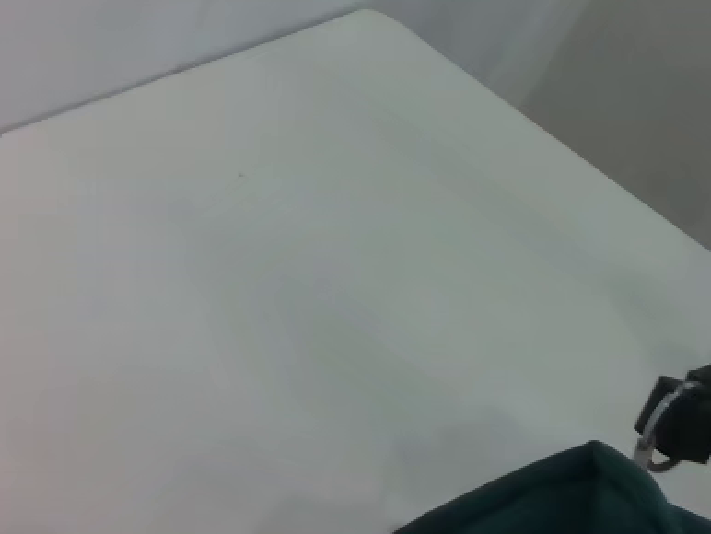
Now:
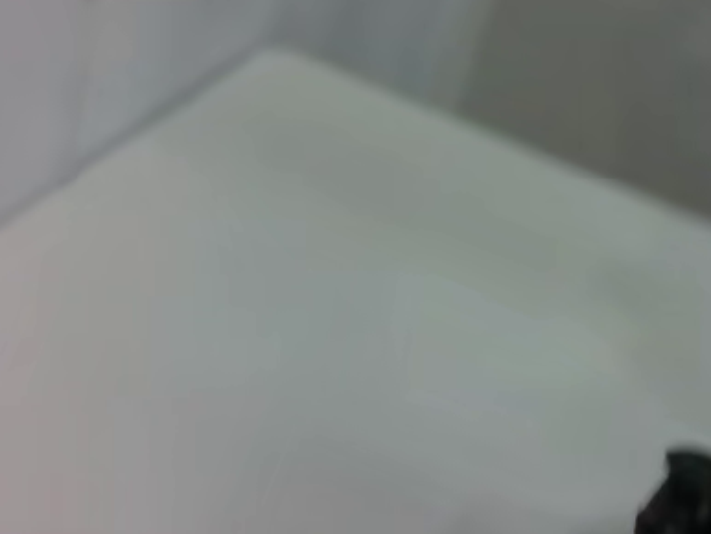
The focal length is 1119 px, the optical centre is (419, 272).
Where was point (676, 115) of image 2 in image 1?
out of view
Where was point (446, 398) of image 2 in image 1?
[478, 340]
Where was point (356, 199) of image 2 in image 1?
[428, 154]
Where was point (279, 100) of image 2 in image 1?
[374, 52]
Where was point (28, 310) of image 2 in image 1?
[129, 164]
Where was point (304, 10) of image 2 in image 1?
out of view
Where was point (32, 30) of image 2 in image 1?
out of view
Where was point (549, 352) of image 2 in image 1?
[576, 328]
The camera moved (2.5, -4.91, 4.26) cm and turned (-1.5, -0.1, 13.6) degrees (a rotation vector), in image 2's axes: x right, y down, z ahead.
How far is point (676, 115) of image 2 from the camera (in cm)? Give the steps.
Same point in image 1: out of view, so can't triangulate
Depth by eye: about 160.9 cm
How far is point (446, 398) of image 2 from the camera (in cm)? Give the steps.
Same point in image 1: (478, 340)
Lens distortion: small
With the camera's turn undone = (478, 340) rotated by (1.5, 0.1, -13.6) degrees = (491, 295)
Disparity in y = 295 - 398 = -103 px
Pixels from centre = 295 - 272 = 23 px
Depth = (focal length * move down - pixels from centre * move ahead) / disparity = (1119 * (-4.91) - 23 * 4.26) / (-103) = (-5494.29 - 97.98) / (-103) = -5592.27 / (-103) = 54.3 cm
